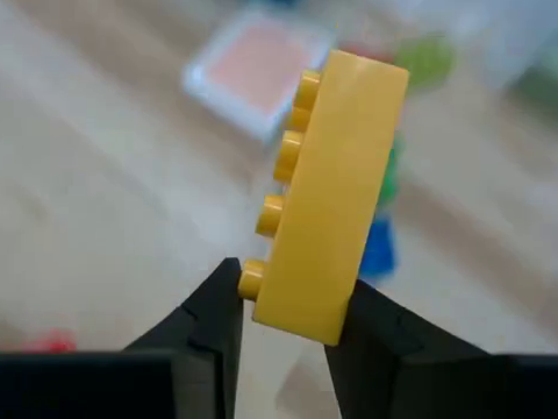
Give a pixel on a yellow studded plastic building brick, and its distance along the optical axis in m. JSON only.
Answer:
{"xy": [327, 198], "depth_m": 0.086}

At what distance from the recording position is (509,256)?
263 millimetres

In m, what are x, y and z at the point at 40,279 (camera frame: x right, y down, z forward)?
(-0.122, 0.036, 0.182)

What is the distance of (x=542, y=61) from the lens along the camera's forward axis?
0.337m

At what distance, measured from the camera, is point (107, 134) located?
221mm

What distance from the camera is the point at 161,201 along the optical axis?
0.704 feet

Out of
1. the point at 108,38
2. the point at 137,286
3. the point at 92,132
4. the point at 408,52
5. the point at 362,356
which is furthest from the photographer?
the point at 408,52

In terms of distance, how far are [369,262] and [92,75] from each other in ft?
0.678

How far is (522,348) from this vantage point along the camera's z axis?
0.787 ft

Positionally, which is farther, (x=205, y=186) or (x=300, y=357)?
(x=205, y=186)

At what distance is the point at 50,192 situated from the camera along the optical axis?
0.200m

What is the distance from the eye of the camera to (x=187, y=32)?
267mm

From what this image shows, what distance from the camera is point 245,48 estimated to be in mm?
250

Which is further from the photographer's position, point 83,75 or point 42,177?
point 83,75

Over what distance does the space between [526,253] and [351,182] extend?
0.780 feet

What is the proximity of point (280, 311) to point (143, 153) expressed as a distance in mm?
172

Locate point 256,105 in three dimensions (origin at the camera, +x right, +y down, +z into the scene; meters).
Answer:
(-0.014, -0.064, 0.235)

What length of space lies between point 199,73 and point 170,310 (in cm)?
14.3
